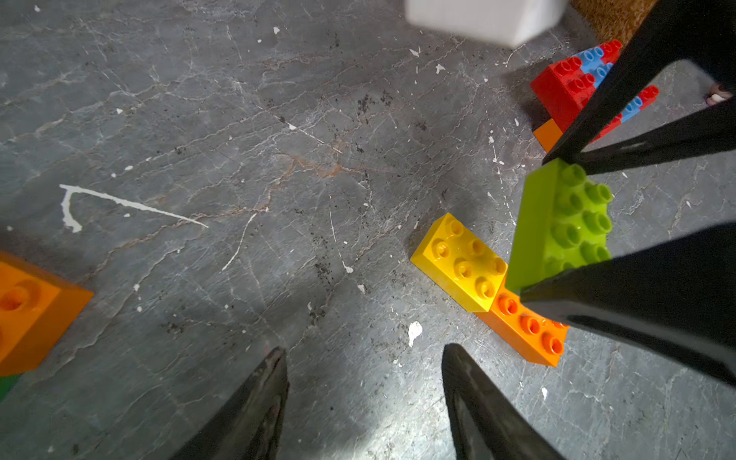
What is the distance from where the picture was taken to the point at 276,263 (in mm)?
142

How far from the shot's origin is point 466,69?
23.1cm

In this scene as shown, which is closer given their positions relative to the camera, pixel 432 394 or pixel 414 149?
pixel 432 394

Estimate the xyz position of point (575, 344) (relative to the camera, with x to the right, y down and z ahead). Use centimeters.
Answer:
(14.1, 7.9, 17.4)

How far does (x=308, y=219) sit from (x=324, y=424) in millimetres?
100

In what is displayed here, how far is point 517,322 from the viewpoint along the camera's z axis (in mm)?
149

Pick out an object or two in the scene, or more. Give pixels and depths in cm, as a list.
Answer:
- orange brick (529, 326): 15.2 cm
- lime brick (558, 227): 11.2 cm

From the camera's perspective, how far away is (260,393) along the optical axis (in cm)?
7.6

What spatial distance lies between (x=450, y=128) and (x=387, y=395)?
178 mm

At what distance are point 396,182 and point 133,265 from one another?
151 millimetres

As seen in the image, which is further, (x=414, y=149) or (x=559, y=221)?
(x=414, y=149)

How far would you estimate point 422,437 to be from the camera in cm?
13.5

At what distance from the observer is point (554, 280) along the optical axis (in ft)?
0.298

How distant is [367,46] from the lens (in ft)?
0.686

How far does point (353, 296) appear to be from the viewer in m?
0.148

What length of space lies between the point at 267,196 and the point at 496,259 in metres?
0.141

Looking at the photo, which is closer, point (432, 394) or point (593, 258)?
point (593, 258)

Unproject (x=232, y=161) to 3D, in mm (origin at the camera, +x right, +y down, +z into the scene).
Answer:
(-80, -32, 153)
